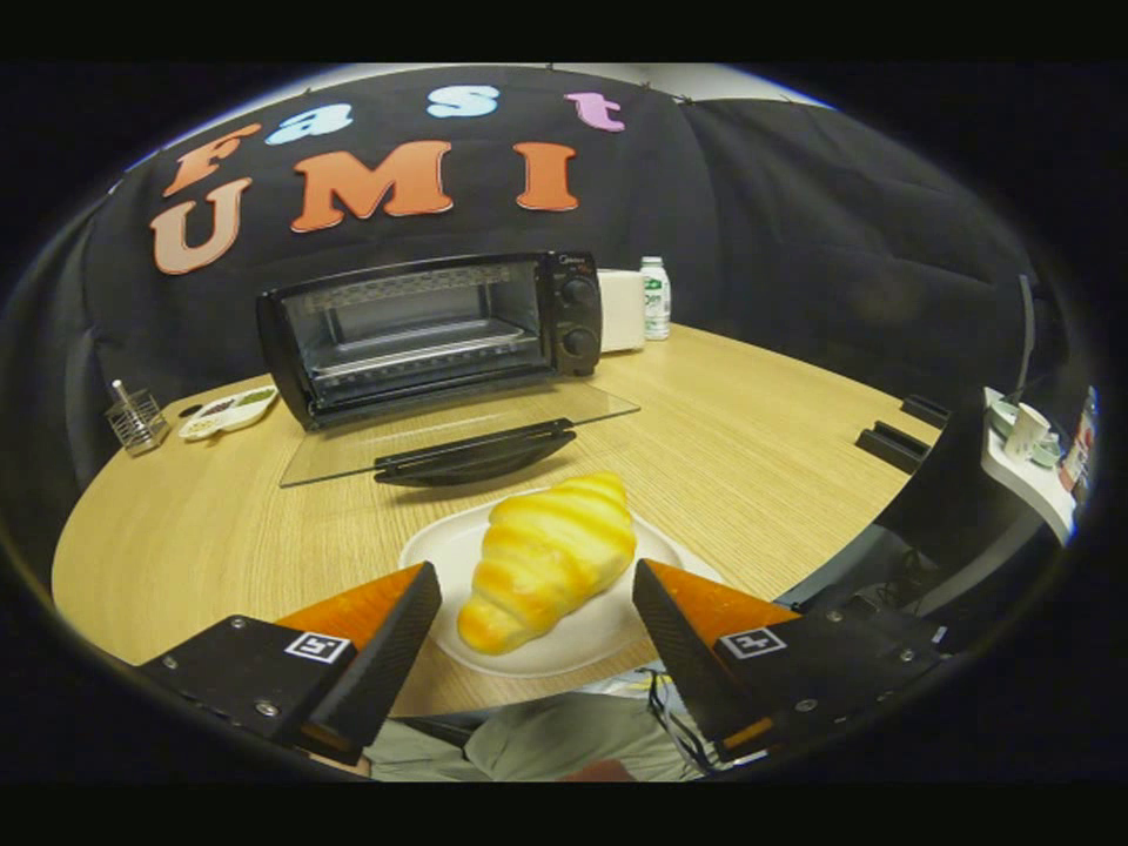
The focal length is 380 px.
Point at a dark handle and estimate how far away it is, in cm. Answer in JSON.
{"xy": [475, 455], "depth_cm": 25.5}
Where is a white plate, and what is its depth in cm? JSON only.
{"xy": [597, 640], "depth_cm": 16.0}
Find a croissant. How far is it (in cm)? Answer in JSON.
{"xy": [546, 559], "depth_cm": 15.3}
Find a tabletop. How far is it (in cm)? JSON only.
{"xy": [750, 435], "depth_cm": 33.0}
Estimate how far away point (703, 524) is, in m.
0.237
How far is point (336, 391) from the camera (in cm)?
36.7
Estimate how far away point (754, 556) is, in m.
0.206
